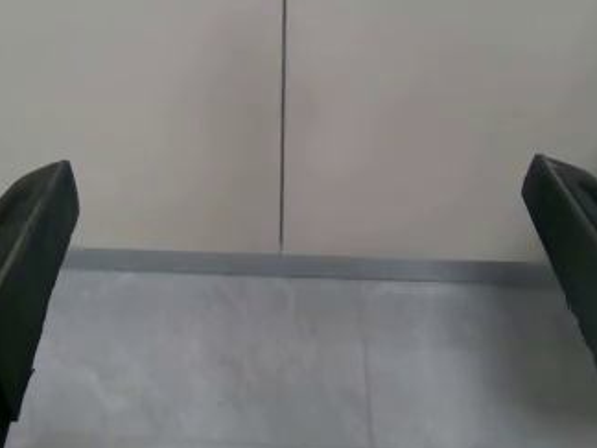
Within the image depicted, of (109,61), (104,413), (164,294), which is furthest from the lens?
(164,294)

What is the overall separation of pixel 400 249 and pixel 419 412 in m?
0.217

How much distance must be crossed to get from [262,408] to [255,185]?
0.297 m

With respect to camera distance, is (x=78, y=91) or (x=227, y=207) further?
(x=227, y=207)

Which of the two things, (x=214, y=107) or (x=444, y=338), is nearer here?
(x=214, y=107)

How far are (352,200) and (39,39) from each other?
416 millimetres

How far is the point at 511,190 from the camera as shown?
770 mm

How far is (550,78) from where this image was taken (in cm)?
65.6

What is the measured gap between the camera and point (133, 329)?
0.871 metres

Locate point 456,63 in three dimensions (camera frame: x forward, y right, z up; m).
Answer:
(0.639, 0.166, 0.170)

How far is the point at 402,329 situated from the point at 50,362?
0.509 metres

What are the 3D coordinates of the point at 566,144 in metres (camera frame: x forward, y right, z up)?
(0.718, 0.314, 0.093)

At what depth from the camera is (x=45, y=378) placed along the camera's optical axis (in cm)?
80.7

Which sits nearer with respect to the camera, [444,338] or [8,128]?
[8,128]

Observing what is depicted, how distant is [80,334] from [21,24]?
1.496 ft

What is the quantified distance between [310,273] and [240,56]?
417mm

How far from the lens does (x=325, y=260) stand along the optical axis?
36.79 inches

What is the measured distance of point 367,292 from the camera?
0.936 meters

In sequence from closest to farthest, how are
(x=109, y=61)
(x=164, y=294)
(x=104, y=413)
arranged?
(x=109, y=61) < (x=104, y=413) < (x=164, y=294)

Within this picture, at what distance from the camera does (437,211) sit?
2.602 feet

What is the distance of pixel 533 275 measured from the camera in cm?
94.9

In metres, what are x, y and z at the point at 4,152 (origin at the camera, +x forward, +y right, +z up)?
(0.706, -0.361, 0.087)

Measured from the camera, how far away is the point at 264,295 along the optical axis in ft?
3.036
